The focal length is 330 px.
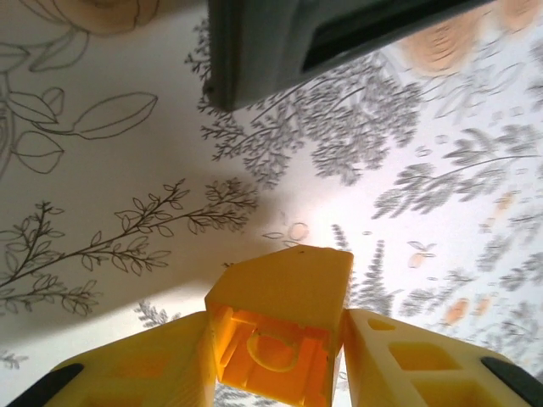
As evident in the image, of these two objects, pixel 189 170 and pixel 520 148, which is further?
pixel 520 148

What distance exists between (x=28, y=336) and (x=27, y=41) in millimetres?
75

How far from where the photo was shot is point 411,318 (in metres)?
0.17

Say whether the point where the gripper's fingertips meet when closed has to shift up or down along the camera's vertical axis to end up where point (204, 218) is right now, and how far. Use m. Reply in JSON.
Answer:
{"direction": "up", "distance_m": 0.030}

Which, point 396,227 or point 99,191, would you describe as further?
point 396,227

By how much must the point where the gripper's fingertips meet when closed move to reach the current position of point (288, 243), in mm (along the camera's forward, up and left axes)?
(25, 20, -3)

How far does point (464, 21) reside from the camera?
0.12m

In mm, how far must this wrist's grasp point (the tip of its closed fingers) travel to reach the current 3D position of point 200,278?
31

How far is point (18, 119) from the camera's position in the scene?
71 millimetres

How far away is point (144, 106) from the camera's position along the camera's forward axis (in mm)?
82

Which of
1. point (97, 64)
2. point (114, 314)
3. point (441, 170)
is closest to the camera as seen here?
point (97, 64)

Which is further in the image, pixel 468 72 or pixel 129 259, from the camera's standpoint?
pixel 468 72

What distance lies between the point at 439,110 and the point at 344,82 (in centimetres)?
4.8

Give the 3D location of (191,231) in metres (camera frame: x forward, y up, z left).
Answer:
(0.100, -0.008, 0.025)

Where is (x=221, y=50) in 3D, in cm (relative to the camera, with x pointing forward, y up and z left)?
(4.6, 2.1, 0.7)

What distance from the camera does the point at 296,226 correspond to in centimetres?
11.7

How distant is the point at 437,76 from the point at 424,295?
0.359 ft

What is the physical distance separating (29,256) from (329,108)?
9.3cm

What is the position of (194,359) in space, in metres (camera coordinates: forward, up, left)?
(0.069, -0.033, 0.017)

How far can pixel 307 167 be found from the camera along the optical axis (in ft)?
0.36

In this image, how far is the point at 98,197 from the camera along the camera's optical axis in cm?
8.4

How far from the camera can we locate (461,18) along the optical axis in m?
0.12

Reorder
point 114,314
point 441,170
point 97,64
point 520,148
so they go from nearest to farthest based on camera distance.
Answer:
point 97,64, point 114,314, point 441,170, point 520,148

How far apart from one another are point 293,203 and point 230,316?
4.4 cm

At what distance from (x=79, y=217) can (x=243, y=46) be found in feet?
0.21

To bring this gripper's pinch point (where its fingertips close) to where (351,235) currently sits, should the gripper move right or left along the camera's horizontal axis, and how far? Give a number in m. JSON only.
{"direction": "right", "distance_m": 0.029}

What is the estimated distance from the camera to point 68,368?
0.204ft
